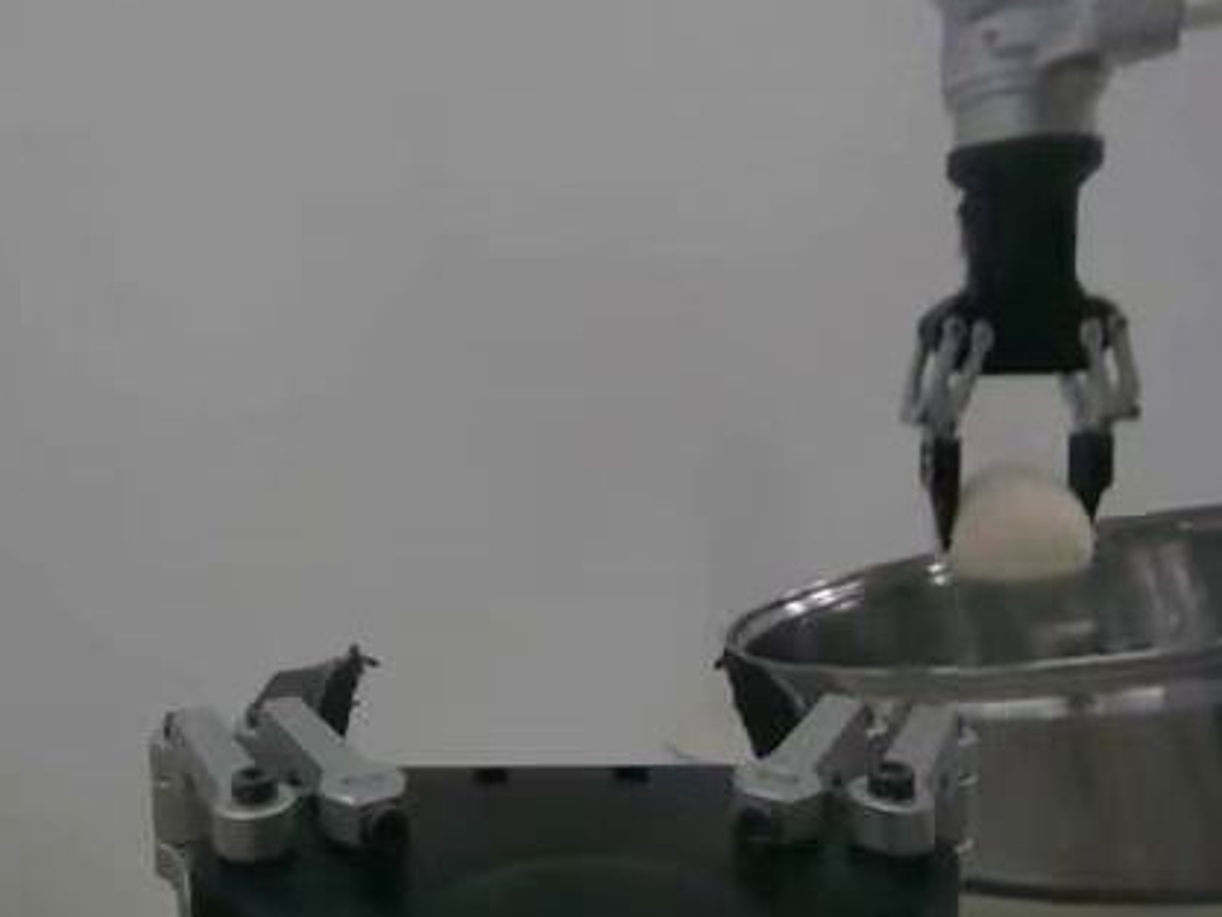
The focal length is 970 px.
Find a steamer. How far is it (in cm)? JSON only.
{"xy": [1135, 684], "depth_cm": 27.3}
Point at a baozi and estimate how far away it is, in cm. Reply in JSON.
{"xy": [1015, 525], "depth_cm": 43.7}
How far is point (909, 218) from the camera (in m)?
0.716
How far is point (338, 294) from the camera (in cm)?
69.0
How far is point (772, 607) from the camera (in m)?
0.501
